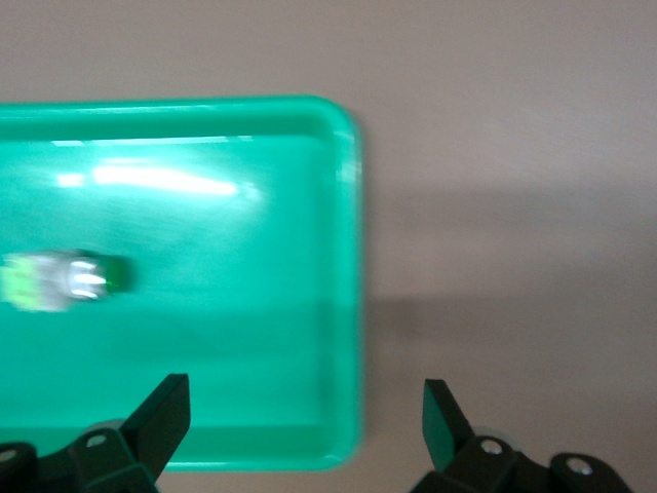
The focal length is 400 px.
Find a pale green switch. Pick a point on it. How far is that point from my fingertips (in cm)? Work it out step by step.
Where the fingertips would meet: pixel (306, 401), depth ≈ 16.4 cm
Pale green switch: pixel (62, 279), depth ≈ 25.4 cm
Forward = object depth - fingertip depth = 25.4 - 16.4 = 9.0 cm
Right of the fingertips ≈ -16.3 cm
Down from the fingertips ≈ -4.4 cm
Straight-line distance = √(forward² + right² + down²) = √(9.0² + (-16.3)² + (-4.4)²) = 19.1 cm
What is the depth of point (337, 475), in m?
0.306
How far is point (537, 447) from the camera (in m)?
0.304
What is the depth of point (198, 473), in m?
0.306
